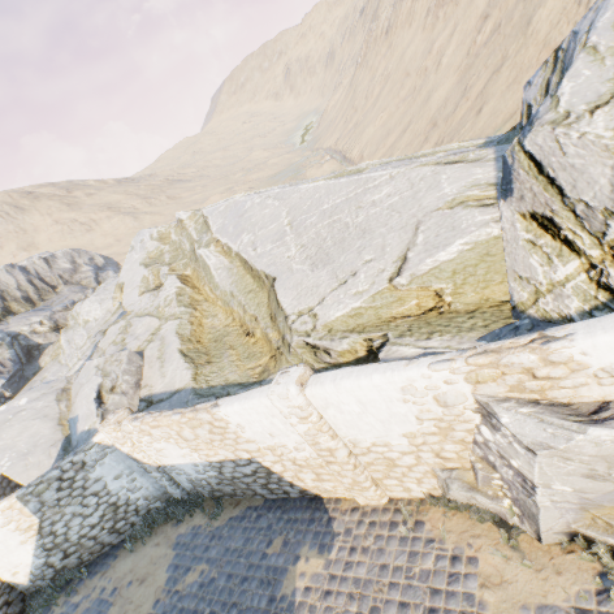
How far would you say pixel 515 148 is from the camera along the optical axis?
619 centimetres

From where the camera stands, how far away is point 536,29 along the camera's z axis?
30386mm

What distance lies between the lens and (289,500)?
976 centimetres

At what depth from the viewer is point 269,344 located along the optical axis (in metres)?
11.8

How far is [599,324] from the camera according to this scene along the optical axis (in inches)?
177

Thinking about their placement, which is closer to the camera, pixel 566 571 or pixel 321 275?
pixel 566 571

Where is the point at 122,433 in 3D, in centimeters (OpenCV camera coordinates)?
(-469, 325, 1117)

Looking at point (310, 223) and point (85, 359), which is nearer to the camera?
point (310, 223)

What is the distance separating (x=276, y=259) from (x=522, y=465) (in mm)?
8473

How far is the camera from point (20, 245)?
67.1 meters

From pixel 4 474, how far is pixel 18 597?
3483 mm

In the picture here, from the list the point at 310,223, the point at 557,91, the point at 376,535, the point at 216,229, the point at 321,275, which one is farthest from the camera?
the point at 216,229

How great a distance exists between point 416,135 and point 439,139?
5971 millimetres

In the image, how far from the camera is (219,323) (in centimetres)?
1424

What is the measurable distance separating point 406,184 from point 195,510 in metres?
10.1

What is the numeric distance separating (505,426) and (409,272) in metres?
3.98

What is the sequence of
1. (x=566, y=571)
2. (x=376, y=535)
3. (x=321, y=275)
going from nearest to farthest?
1. (x=566, y=571)
2. (x=376, y=535)
3. (x=321, y=275)

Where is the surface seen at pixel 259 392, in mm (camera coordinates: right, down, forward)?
(-864, 1603, 8005)

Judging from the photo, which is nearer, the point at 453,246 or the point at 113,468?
the point at 453,246

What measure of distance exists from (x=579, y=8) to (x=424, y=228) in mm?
30737

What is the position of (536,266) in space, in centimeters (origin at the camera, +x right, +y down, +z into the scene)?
(366, -66, 635)

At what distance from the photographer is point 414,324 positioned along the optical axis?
8199 mm

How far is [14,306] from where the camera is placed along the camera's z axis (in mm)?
30991
